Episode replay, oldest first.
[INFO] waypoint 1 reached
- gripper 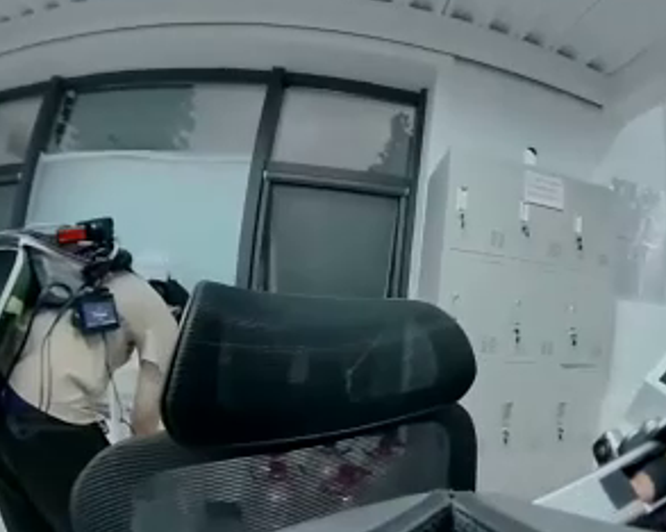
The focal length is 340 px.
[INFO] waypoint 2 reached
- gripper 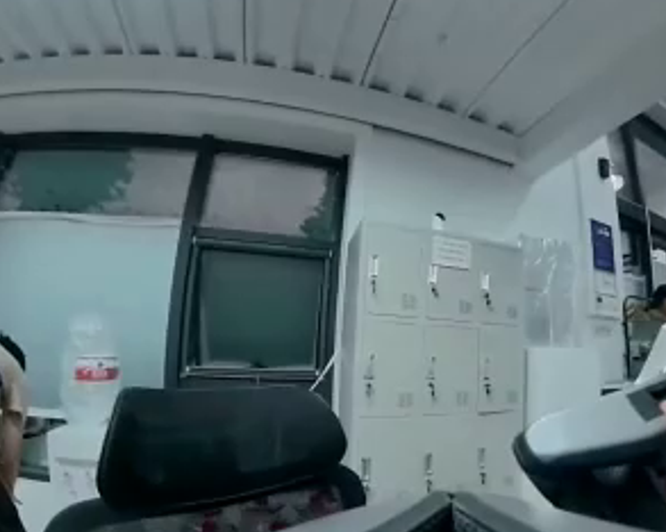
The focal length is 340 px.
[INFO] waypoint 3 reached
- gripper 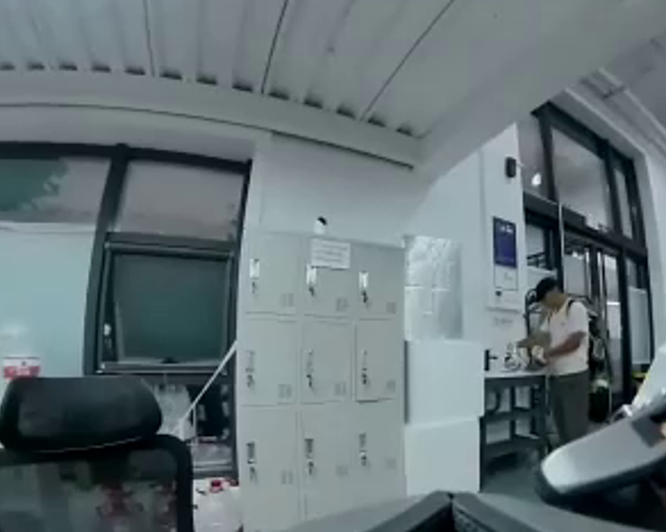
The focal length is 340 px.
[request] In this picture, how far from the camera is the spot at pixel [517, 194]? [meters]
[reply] 3.05
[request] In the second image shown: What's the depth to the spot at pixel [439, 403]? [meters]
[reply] 1.42
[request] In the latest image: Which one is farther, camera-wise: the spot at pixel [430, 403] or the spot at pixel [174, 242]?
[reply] spot at pixel [174, 242]
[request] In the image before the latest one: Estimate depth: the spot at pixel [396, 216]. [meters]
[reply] 2.14
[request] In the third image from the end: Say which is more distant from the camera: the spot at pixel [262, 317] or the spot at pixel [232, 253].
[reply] spot at pixel [232, 253]
